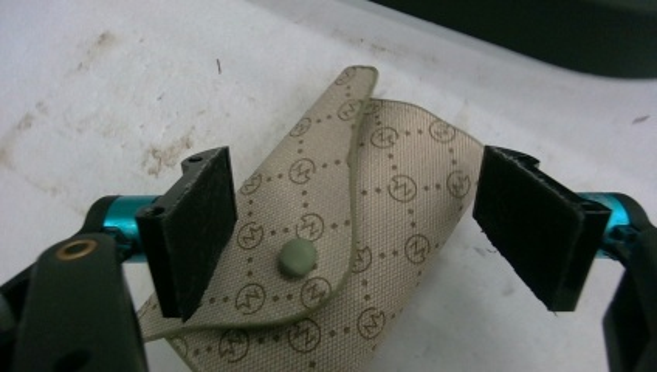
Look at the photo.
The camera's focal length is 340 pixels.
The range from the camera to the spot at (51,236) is 13 centimeters.
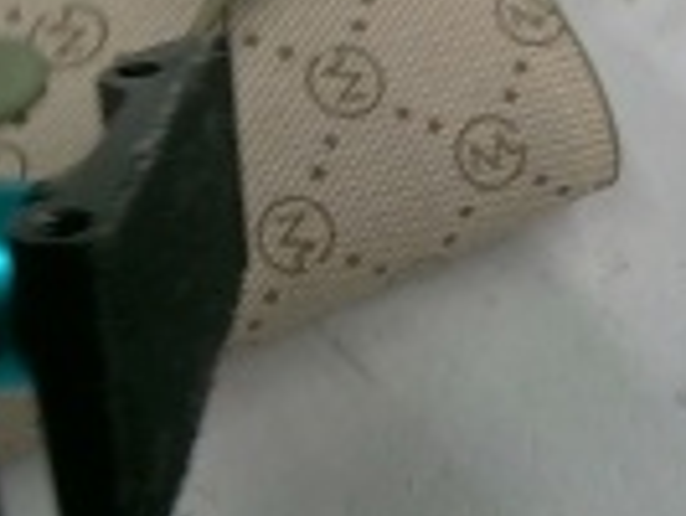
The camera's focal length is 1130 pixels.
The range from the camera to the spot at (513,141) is 12 centimeters.
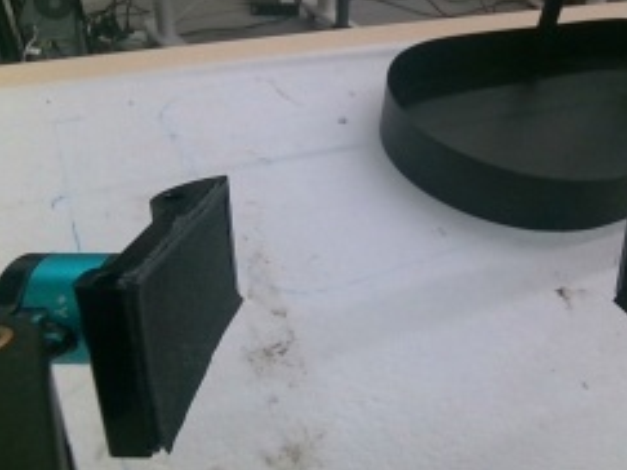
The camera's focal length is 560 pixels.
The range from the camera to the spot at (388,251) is 25 centimeters.
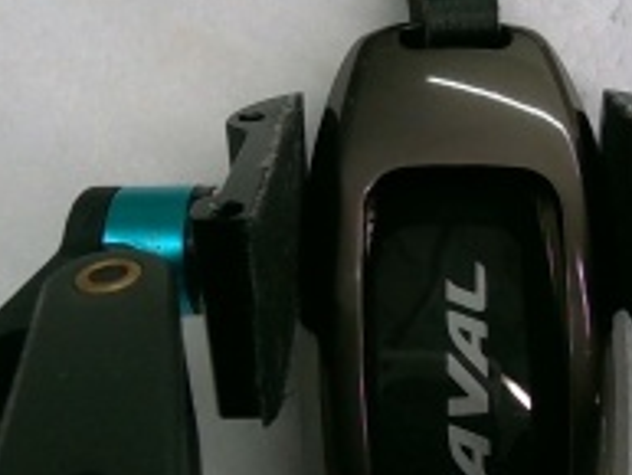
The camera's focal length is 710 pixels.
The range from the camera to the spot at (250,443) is 10 centimeters.
